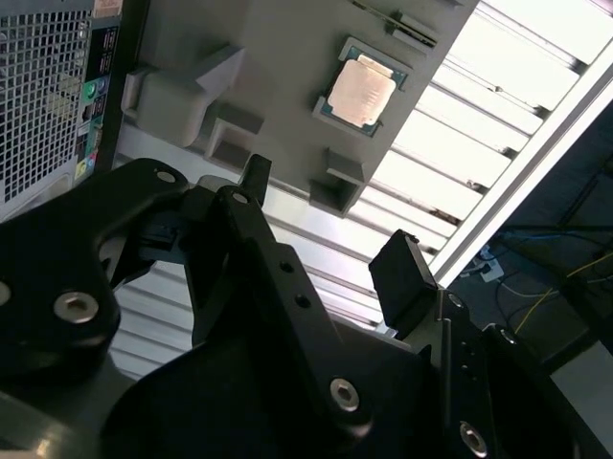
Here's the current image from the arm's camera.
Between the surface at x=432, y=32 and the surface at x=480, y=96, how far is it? About 7.8 centimetres apart.
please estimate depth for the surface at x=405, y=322 The depth is 12.3 centimetres.
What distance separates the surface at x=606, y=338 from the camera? Maybe 124.3 centimetres.
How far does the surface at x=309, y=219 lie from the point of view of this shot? It's about 37.8 centimetres away.
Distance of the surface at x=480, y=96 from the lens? Around 30.9 centimetres.
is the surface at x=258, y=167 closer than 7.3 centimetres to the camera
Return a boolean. false
